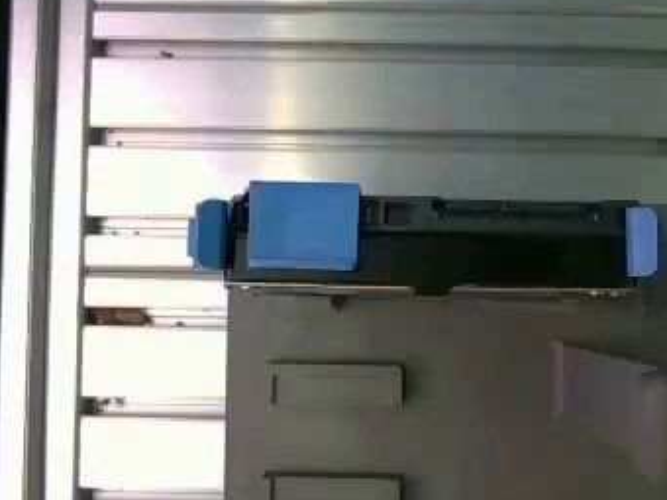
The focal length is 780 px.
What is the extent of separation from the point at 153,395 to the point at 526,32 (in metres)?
0.231

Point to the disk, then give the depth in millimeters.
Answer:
(440, 238), 188 millimeters

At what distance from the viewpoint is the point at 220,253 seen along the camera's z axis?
18.3 centimetres

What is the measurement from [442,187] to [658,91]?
0.105 meters

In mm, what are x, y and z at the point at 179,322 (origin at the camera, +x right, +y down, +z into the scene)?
(-68, 32, 349)

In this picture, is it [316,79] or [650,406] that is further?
[316,79]

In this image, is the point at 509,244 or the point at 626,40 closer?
the point at 509,244

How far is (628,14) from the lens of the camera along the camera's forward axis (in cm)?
34.2

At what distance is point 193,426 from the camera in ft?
1.132

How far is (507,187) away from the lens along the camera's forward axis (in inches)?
13.41

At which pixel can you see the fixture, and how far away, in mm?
(448, 414), 329 mm

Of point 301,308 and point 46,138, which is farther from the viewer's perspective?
point 46,138

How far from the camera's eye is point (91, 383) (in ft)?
1.145

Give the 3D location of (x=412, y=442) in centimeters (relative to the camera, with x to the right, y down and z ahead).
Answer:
(3.4, 8.2, 32.9)

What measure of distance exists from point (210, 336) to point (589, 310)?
165 mm

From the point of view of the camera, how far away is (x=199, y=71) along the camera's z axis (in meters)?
0.354

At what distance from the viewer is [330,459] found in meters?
0.330

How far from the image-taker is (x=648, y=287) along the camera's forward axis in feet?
1.039

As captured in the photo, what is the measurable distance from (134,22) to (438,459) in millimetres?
235
